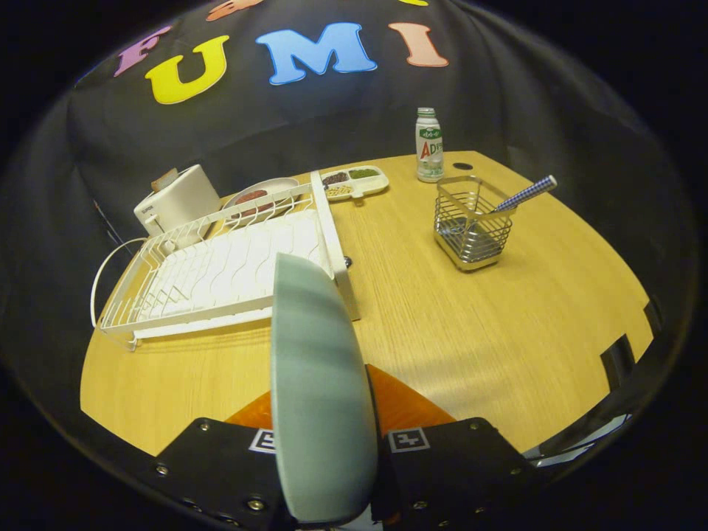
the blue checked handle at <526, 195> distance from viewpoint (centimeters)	18.2
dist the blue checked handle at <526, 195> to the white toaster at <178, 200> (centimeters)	55.6
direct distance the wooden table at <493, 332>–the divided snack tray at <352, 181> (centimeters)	43.3
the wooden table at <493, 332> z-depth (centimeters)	21.1
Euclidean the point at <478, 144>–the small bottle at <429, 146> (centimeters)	55.4
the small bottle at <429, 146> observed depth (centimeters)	41.2
